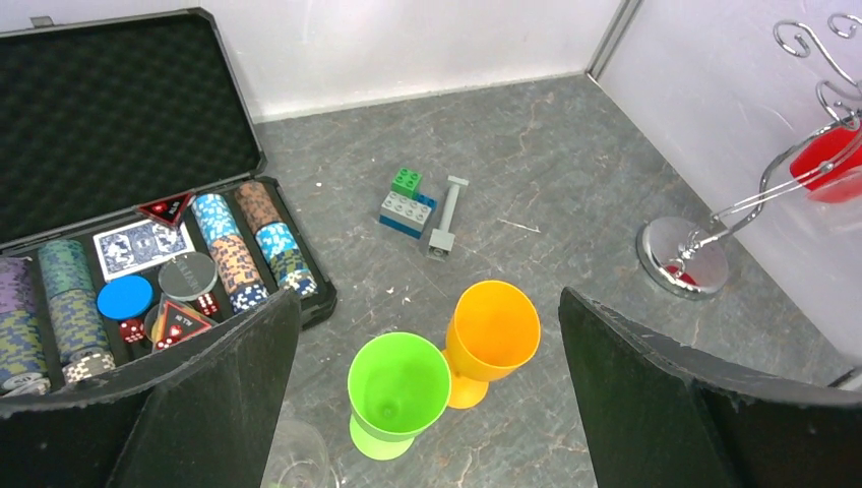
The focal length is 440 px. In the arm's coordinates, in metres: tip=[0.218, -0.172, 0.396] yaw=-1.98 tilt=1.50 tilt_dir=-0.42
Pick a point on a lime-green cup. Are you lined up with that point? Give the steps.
Lime-green cup: pixel (399, 378)
Where the gripper would land if lowered vertically: (371, 472)
Error right in the image ≈ 0.018 m
Error up in the image ≈ 0.070 m
Image right, in the arm's axes = (cos(yaw), sin(yaw)) = (cos(-1.98), sin(-1.98)) = (-0.398, -0.917)
Image up, in the arm's axes = (-sin(yaw), cos(yaw)) = (0.917, -0.398)
Move = error right × image right + error up × image up = 0.018 × (-0.398, -0.917) + 0.070 × (0.917, -0.398) = (0.057, -0.044) m
Target = tip + move = (0.218, -0.172) + (0.057, -0.044) = (0.275, -0.216) m
Length of the move = √(0.057² + (-0.044)²) = 0.072 m
Lined up (within 0.02 m)? 0.072 ≥ 0.02, so no
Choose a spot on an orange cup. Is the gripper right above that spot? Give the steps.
Orange cup: pixel (495, 327)
Where the gripper would land if lowered vertically: (371, 472)
Error right in the image ≈ 0.113 m
Error up in the image ≈ 0.123 m
Image right, in the arm's axes = (cos(yaw), sin(yaw)) = (cos(-1.98), sin(-1.98)) = (-0.398, -0.917)
Image up, in the arm's axes = (-sin(yaw), cos(yaw)) = (0.917, -0.398)
Move = error right × image right + error up × image up = 0.113 × (-0.398, -0.917) + 0.123 × (0.917, -0.398) = (0.068, -0.153) m
Target = tip + move = (0.218, -0.172) + (0.068, -0.153) = (0.286, -0.325) m
Length of the move = √(0.068² + (-0.153)²) = 0.167 m
Lined up (within 0.02 m)? 0.167 ≥ 0.02, so no
